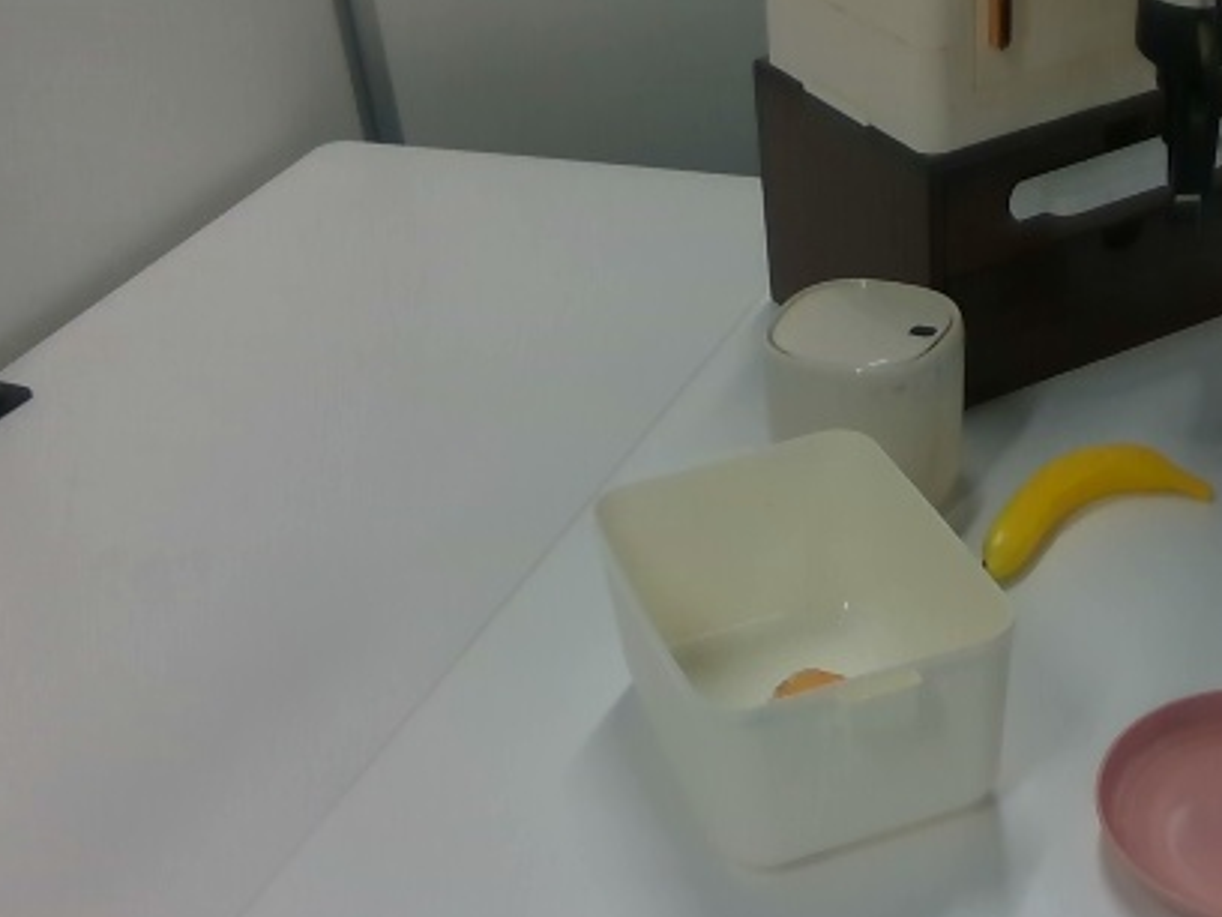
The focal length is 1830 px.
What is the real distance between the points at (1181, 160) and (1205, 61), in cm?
6.3
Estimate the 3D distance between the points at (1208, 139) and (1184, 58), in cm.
5.4
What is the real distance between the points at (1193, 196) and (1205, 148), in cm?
5.6
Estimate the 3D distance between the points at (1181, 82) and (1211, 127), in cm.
4.0
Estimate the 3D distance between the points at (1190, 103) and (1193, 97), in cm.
0.7
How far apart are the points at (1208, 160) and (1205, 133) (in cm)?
2.0
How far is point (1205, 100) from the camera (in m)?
1.197
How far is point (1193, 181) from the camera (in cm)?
121.5
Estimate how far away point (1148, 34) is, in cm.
118.1
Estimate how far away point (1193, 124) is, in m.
1.181
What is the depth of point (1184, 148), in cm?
119.3
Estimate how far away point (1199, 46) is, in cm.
116.6
